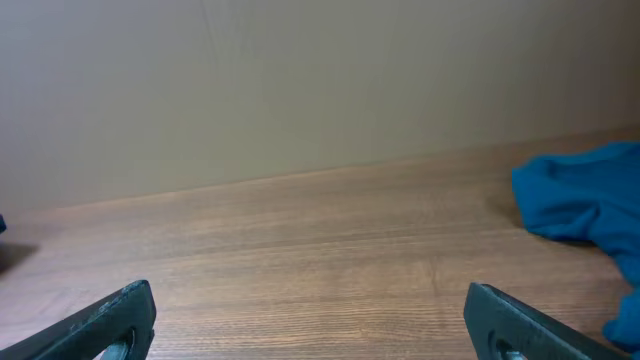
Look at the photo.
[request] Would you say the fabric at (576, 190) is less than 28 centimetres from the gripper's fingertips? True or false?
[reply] false
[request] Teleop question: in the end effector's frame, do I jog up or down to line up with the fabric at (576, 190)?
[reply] down
